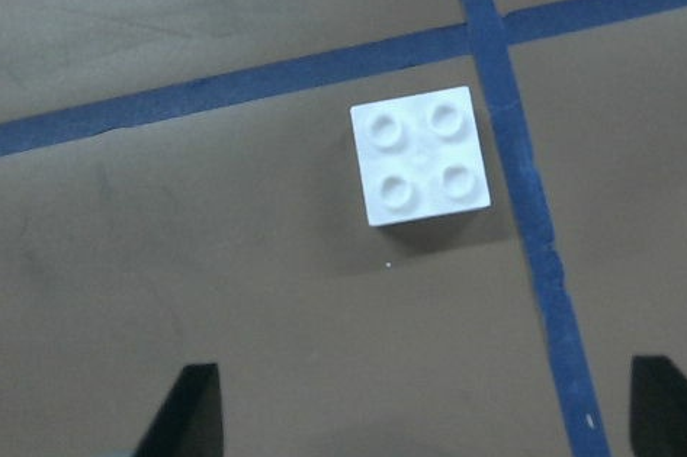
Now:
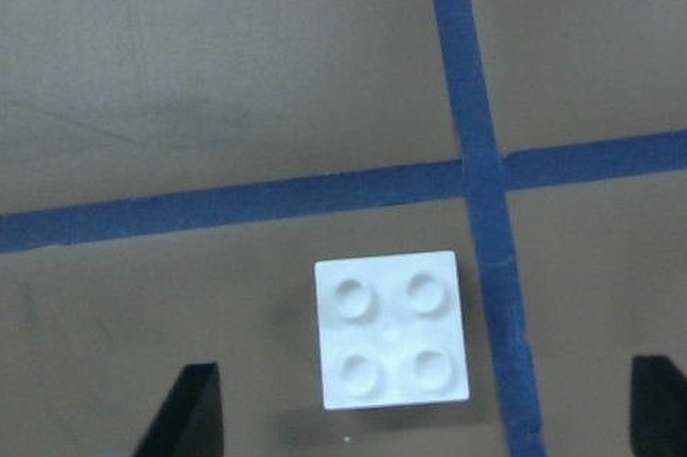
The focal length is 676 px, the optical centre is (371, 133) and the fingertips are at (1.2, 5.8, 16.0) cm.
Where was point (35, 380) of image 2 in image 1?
[113, 242]
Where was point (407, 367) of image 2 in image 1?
[436, 183]
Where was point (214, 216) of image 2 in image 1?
[256, 90]
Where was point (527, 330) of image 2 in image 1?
[536, 159]
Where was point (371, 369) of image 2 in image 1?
[405, 187]
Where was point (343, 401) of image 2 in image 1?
[384, 216]
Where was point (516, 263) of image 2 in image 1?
[521, 104]
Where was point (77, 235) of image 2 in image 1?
[138, 118]
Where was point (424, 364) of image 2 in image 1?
[451, 179]
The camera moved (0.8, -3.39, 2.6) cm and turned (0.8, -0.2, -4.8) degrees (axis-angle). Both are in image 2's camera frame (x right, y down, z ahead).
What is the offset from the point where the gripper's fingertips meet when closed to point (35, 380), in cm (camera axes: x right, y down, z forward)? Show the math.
Match in image 1: (113, 242)
Lens distortion: small
With the camera's turn undone = (113, 242) rotated by (-0.8, 0.2, 4.8) degrees = (107, 230)
Disparity in y = 230 - 380 = -150 px
Pixels from centre = 230 - 133 = 97 px
Depth = (focal length · move down - pixels from centre · move ahead) / disparity = (676 · (-3.39) - 97 · 2.6) / (-150) = (-2291.64 - 252.2) / (-150) = -2543.84 / (-150) = 17.0 cm
Right of the camera = (x - centre x) · depth / focal length = (35 - 371) · 17.0 / 676 = -8.4 cm
Down from the camera = (y - centre y) · depth / focal length = (380 - 133) · 17.0 / 676 = 6.2 cm
Offset = (right, down, depth) - fingertips = (-8.4, 6.2, 17.0) - (1.2, 5.8, 16.0) = (-9.6, 0.4, 1.0) cm
Between the fingers? no
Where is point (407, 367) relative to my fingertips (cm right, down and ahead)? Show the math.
Match in image 1: (436, 183)
Lens distortion: small
With the camera's turn undone = (436, 183) rotated by (-0.8, 0.2, 4.8) degrees = (434, 198)
Disparity in y = 198 - 367 = -169 px
Pixels from centre = 198 - 133 = 65 px
Depth = (focal length · move down - pixels from centre · move ahead) / disparity = (676 · (-3.39) - 65 · 2.6) / (-169) = (-2291.64 - 169) / (-169) = -2460.64 / (-169) = 14.6 cm
Right of the camera = (x - centre x) · depth / focal length = (407 - 371) · 14.6 / 676 = 0.8 cm
Down from the camera = (y - centre y) · depth / focal length = (367 - 133) · 14.6 / 676 = 5.1 cm
Offset = (right, down, depth) - fingertips = (0.8, 5.1, 14.6) - (1.2, 5.8, 16.0) = (-0.4, -0.7, -1.4) cm
Between the fingers? yes
